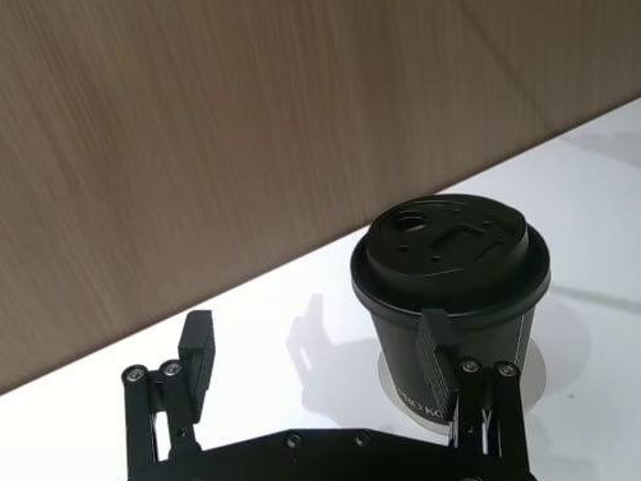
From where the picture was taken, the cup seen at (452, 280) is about 20.5 cm away.
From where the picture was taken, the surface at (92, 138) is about 31.6 cm away.
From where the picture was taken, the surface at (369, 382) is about 30.4 cm away.
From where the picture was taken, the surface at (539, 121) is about 51.2 cm away.
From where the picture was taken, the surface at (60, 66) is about 29.1 cm away.
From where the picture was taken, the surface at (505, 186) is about 45.9 cm away.
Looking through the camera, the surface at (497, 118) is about 48.0 cm away.
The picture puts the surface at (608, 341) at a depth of 29.8 cm.
